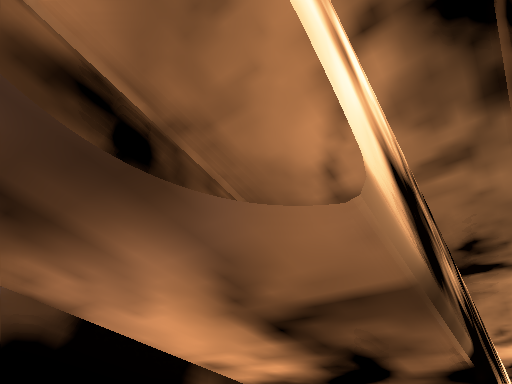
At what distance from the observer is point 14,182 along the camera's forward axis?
2.1 centimetres

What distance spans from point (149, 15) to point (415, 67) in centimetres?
4.5

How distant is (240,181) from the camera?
0.248 feet

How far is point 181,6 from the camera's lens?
0.048 meters

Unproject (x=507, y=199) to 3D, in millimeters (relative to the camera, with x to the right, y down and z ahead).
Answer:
(59, 2, 72)

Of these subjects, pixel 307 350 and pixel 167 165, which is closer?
pixel 307 350

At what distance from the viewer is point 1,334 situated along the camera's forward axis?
0.033m

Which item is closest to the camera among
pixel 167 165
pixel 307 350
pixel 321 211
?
pixel 321 211

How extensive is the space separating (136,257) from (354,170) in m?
0.055

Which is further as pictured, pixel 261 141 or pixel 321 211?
pixel 261 141

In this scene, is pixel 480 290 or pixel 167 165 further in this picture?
pixel 480 290

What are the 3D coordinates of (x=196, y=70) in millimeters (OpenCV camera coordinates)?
(-11, -22, 56)

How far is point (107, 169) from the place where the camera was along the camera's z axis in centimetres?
1.9

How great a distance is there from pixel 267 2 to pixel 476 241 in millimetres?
82

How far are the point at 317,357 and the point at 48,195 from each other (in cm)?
3.9

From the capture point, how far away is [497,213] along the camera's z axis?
0.076m

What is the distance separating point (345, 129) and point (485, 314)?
0.106 meters

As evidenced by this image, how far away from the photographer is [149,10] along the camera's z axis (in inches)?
1.93

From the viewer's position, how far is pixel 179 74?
57 millimetres

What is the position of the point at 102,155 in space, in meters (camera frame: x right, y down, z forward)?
(-0.009, -0.002, 0.018)

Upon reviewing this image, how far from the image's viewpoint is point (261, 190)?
0.077 meters

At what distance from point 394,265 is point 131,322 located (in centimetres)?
3.3

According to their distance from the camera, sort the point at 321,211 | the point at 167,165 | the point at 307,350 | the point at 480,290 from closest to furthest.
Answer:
1. the point at 321,211
2. the point at 307,350
3. the point at 167,165
4. the point at 480,290
